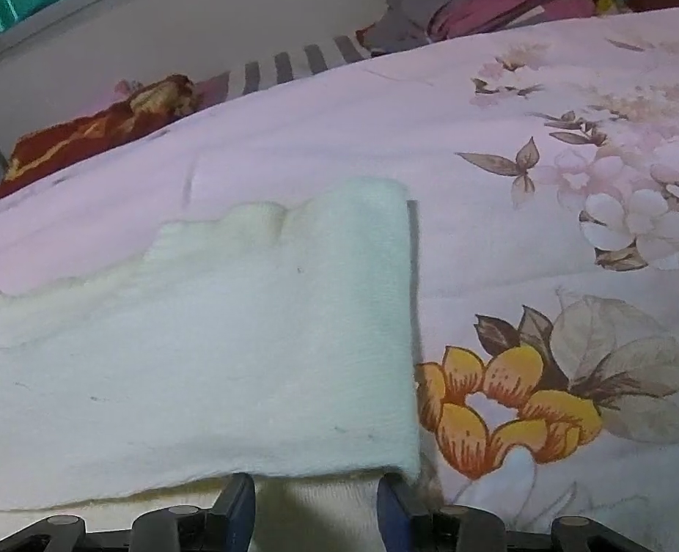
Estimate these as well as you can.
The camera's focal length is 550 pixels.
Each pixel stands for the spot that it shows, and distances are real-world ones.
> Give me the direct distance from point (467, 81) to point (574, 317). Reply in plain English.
Roughly 248 mm.
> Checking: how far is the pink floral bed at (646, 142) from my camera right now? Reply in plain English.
About 266 mm from the camera.
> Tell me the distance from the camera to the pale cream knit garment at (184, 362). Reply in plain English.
That's 214 mm.
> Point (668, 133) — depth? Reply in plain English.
269 mm, roughly.
